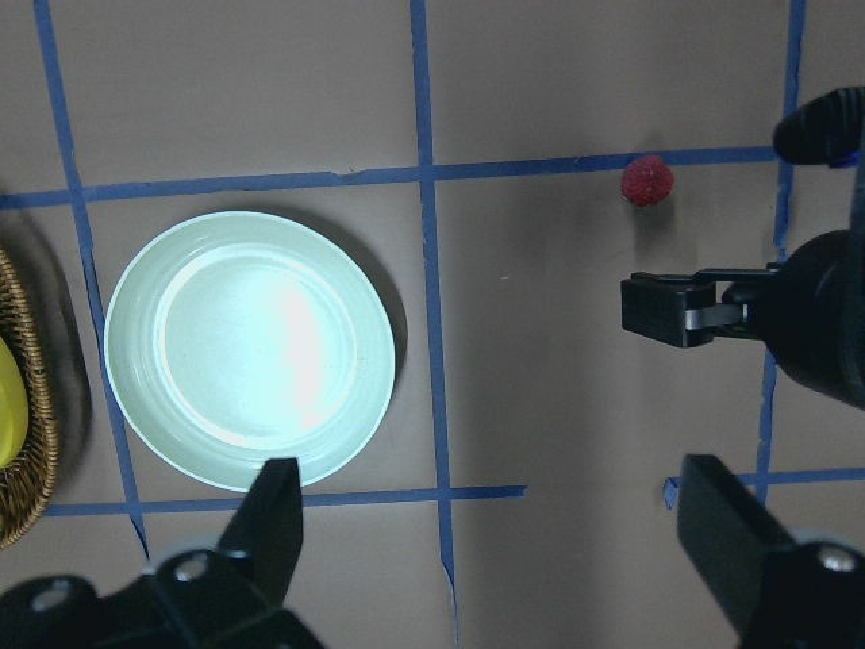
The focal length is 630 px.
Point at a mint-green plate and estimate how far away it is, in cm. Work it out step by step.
Location: (250, 337)
Edges: (107, 364), (391, 334)
Size in pixels = sqrt((391 - 107)**2 + (364 - 334)**2) = 286 px
Actual size ~ 19.5 cm
Distance = focal length * actual size / size in pixels = 630 * 19.5 / 286 = 43.0 cm
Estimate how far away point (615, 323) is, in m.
0.447
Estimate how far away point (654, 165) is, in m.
0.401
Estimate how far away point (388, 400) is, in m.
0.438
